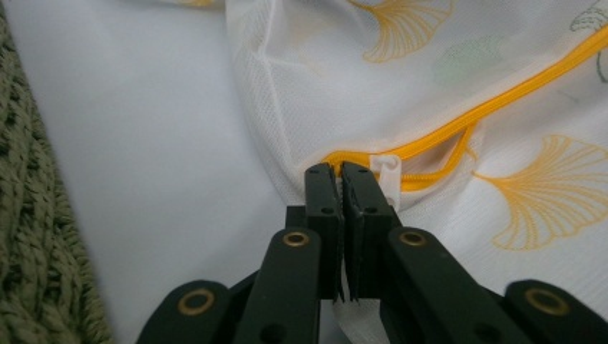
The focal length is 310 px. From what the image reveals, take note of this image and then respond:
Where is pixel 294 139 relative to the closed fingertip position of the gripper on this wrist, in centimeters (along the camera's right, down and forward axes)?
(-1.3, -2.0, 0.4)

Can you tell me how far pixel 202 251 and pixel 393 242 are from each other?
0.069 m

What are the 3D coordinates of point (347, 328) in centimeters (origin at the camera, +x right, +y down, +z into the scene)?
(1.1, 3.9, 7.8)

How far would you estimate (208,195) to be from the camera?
0.121 m

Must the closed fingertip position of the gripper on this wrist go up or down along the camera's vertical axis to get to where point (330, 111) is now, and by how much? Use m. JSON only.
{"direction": "up", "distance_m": 0.034}

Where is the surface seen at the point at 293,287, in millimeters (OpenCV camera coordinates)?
(-2, 21, 56)

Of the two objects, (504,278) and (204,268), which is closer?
(504,278)

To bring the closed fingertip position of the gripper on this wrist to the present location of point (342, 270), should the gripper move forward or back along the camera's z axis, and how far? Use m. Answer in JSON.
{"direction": "back", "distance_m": 0.032}

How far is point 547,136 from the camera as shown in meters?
0.104

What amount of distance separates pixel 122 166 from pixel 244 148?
2.16 inches

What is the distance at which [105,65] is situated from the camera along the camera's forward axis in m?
0.178

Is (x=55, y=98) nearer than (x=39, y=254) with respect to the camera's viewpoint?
No

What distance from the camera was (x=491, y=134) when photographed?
0.357ft

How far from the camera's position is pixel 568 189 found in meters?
0.106

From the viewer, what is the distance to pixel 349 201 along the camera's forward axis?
0.083m

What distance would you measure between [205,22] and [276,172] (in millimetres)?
132

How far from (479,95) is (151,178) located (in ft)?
0.443

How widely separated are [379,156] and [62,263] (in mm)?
104

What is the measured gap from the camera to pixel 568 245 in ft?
0.315

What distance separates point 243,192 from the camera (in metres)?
0.120

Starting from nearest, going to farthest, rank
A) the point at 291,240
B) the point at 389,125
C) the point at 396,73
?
the point at 291,240 < the point at 389,125 < the point at 396,73

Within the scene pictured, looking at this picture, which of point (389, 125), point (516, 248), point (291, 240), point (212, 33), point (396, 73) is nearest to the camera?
point (291, 240)

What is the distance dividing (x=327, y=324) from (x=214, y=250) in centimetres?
4.9

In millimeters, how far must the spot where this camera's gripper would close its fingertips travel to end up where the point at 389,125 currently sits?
35

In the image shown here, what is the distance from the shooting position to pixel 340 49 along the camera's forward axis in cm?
16.5

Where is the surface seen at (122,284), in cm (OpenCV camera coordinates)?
(-6.1, 3.8, 10.4)

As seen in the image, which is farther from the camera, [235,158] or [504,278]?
[235,158]
